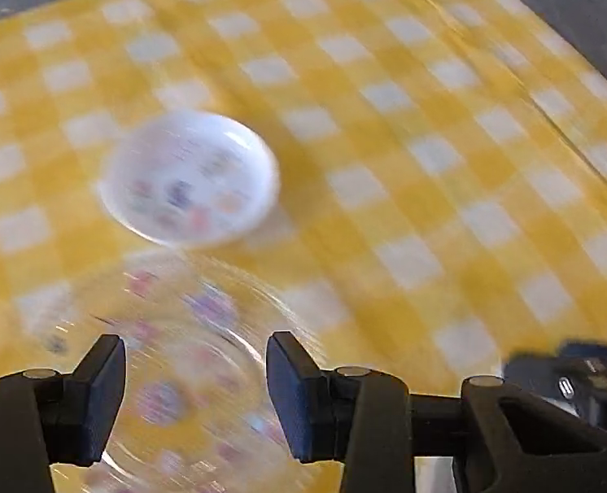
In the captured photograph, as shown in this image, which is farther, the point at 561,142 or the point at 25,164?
the point at 561,142

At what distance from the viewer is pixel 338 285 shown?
1.069ft

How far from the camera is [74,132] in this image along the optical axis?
35.9 cm

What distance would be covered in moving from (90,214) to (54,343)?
81mm

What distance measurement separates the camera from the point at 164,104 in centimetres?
37.9

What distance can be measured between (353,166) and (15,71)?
245mm

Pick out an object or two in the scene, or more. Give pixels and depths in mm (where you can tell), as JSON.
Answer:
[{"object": "clear glass plate", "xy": [196, 383]}, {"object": "small white bowl", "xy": [189, 178], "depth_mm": 346}]

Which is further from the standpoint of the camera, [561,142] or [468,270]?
[561,142]

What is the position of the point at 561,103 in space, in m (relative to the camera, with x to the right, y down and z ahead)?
(0.202, -0.105, 0.431)

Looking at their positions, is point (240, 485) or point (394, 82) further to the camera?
point (394, 82)

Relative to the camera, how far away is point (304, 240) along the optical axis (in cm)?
33.8

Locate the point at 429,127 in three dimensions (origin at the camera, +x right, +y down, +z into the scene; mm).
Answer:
(86, -78, 398)

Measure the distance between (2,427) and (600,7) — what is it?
1.53 metres

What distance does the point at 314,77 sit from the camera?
41.0cm

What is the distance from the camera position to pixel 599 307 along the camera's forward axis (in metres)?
0.34

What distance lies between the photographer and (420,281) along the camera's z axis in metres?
0.33

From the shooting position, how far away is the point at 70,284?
30.4 centimetres

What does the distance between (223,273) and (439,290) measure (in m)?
0.12
